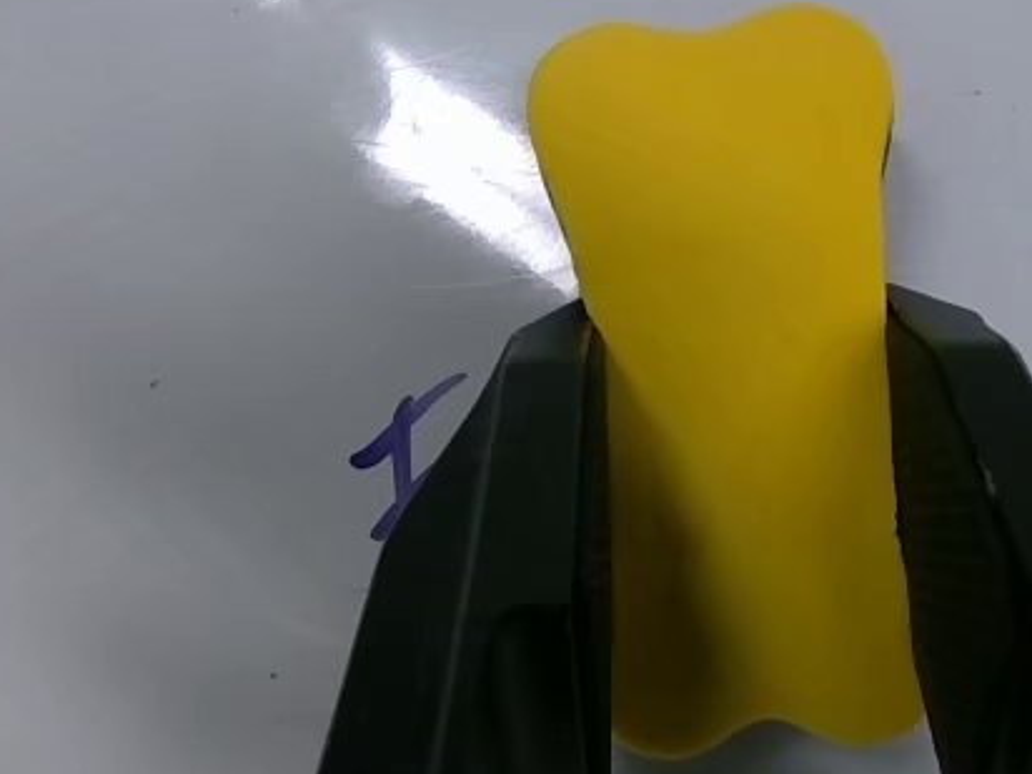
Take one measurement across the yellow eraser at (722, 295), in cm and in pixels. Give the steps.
Real size: about 6.4 cm
Edges: (705, 34), (751, 722)
Apparent size = sqrt((751 - 705)^2 + (722 - 34)^2) = 690 px
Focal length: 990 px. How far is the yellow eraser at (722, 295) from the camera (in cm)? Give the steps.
Depth = focal length * real size / apparent size = 990 * 6.4 / 690 = 9.2 cm
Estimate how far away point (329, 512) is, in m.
0.115
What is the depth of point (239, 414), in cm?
11.8
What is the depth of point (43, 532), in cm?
11.7
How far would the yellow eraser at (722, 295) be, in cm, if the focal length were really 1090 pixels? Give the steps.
Depth = focal length * real size / apparent size = 1090 * 6.4 / 690 = 10.1 cm
